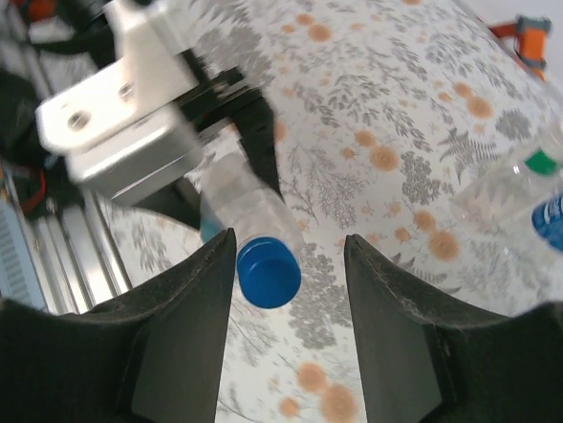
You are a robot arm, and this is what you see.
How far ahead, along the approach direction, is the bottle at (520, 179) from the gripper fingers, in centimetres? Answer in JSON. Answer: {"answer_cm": 18.8}
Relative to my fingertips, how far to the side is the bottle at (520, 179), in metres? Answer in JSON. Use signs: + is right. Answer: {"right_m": 0.243}
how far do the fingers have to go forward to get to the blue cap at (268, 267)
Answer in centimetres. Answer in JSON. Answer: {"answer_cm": 0.7}
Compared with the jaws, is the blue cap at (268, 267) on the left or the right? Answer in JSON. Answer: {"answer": "left"}
